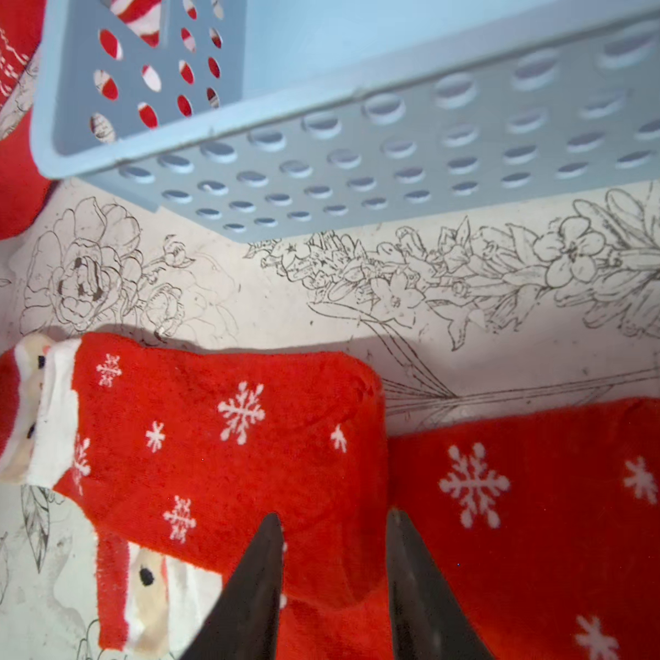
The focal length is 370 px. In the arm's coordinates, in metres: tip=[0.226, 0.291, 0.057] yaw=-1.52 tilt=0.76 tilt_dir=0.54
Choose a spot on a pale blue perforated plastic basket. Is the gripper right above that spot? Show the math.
Pale blue perforated plastic basket: pixel (395, 108)
Going straight down, the gripper lands at: (376, 502)
Error right in the image ≈ 0.024 m
Error up in the image ≈ 0.092 m
Image right, in the arm's axes = (cos(yaw), sin(yaw)) = (cos(-1.52), sin(-1.52)) = (0.051, -0.999)
Image up, in the arm's axes = (-sin(yaw), cos(yaw)) = (0.999, 0.051)
Move = error right × image right + error up × image up = 0.024 × (0.051, -0.999) + 0.092 × (0.999, 0.051) = (0.093, -0.019) m
Target = tip + move = (0.226, 0.291) + (0.093, -0.019) = (0.319, 0.272) m
Length of the move = √(0.093² + (-0.019)²) = 0.095 m
Lined up (within 0.02 m)? 0.095 ≥ 0.02, so no
